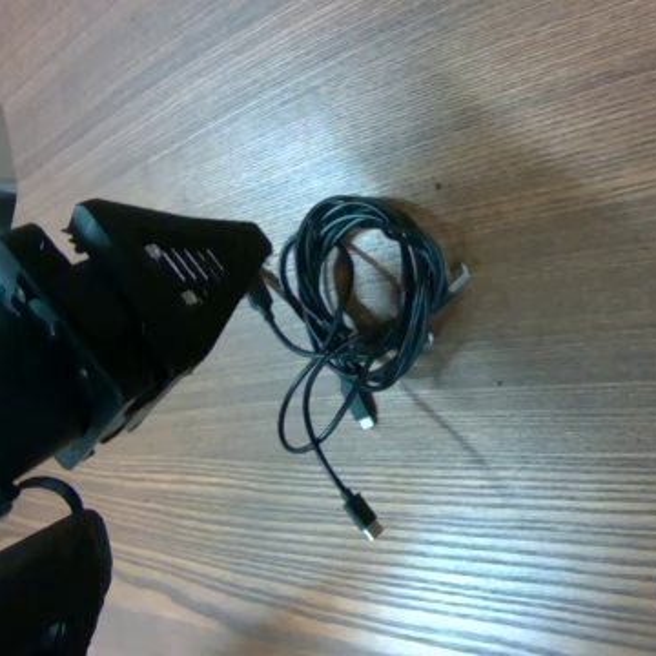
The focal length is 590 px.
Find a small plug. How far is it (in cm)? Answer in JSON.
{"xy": [358, 507], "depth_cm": 36.6}
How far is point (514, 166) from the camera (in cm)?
28.7
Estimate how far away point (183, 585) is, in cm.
49.8
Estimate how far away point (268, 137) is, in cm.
36.4
